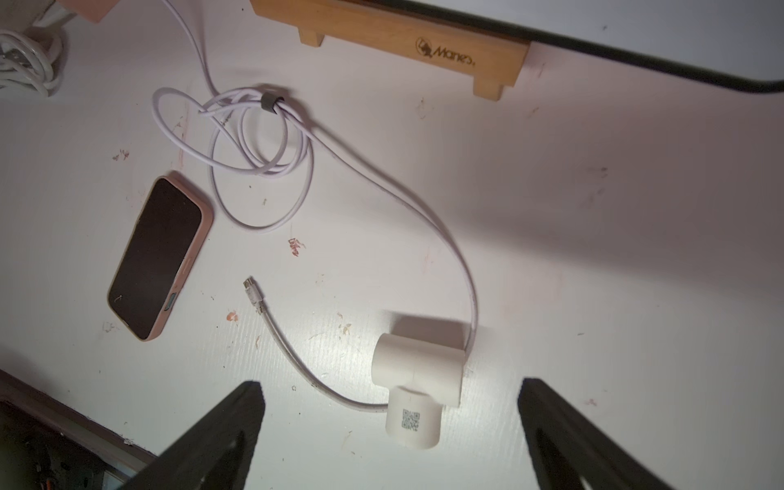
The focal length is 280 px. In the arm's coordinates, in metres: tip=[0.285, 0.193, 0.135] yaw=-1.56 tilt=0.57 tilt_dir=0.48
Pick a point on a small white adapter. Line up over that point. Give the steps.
Small white adapter: at (417, 368)
Spot straight below the gripper: (432, 316)
Gap right in the image ≈ -0.006 m
Gap up in the image ≈ -0.027 m
Image right, in the arm's axes = (cos(yaw), sin(yaw)) = (cos(-1.56), sin(-1.56)) = (0.011, -1.000)
Image up, in the arm's axes = (-sin(yaw), cos(yaw)) = (1.000, 0.011)
Move = gap right × image right + gap up × image up = -0.006 × (0.011, -1.000) + (-0.027) × (1.000, 0.011) = (-0.027, 0.006) m
Goal = tip + move = (0.285, 0.193) + (-0.027, 0.006) = (0.258, 0.199) m
Length of the move = √((-0.027)² + 0.006²) = 0.028 m
Lined up before moving (within 0.02 m)? 0.028 ≥ 0.02, so no
